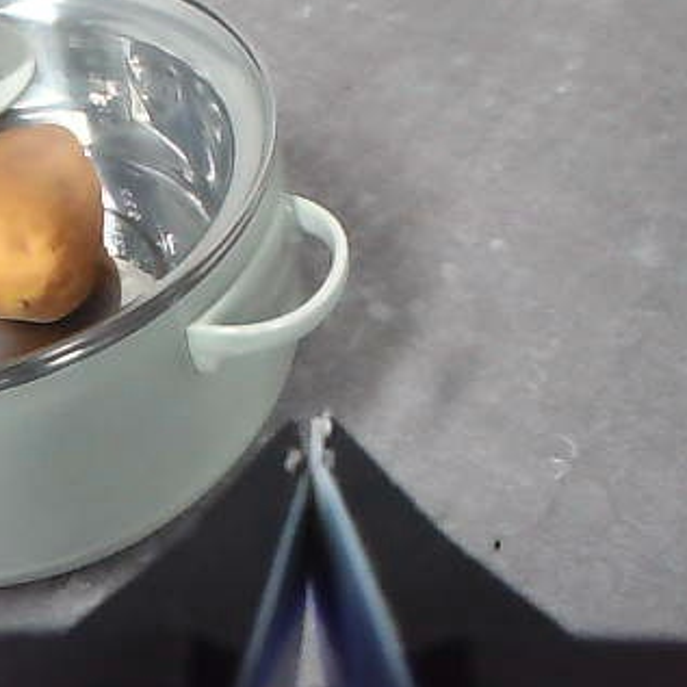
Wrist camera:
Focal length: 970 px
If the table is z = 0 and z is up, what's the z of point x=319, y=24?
0.0 cm
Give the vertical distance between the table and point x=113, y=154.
7.0 cm
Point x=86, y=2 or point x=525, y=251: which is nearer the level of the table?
Point x=525, y=251
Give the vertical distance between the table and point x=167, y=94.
10.4 cm
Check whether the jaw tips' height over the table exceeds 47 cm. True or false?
False
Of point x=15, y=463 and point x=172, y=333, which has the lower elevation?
Point x=15, y=463
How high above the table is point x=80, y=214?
9.2 cm
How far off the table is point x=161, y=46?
12.3 cm
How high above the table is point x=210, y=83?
12.5 cm
